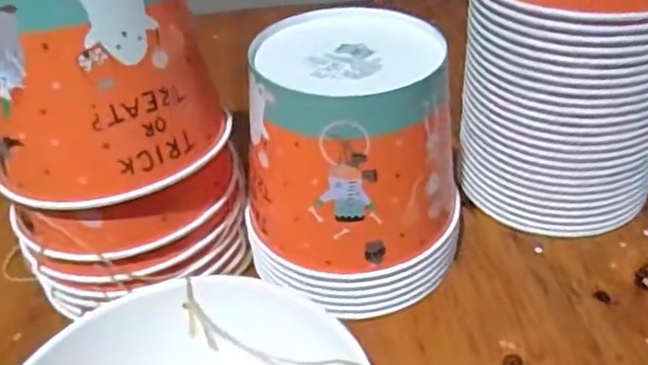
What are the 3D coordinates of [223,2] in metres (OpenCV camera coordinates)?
(-0.147, -0.266, 0.929)

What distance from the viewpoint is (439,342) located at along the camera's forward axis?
0.438 metres

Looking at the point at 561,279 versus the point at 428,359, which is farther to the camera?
the point at 561,279

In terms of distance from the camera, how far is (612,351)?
0.424 m

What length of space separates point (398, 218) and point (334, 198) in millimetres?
47

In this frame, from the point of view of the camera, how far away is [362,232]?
1.378 feet

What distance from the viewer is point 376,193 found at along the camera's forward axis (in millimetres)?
404

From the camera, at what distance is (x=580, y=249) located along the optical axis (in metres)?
0.498

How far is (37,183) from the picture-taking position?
0.393 m

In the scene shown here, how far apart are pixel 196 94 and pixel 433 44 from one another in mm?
161

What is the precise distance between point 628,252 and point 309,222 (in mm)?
262

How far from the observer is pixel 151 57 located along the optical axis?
0.379 m

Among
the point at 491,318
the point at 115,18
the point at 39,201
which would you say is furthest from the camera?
the point at 491,318

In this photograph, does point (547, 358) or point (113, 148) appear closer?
point (113, 148)

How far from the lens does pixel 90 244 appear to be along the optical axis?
41.8cm

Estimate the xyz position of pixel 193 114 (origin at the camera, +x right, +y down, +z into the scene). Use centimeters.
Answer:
(-8.3, -4.4, 40.5)

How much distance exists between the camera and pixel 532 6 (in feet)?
1.358

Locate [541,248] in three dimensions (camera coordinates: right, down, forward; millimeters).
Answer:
(174, 53, 502)

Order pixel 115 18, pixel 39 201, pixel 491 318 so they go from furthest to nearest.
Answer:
pixel 491 318, pixel 39 201, pixel 115 18

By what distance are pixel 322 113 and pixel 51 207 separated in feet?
0.597

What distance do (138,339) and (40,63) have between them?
159mm

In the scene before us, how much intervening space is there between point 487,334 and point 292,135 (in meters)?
0.196
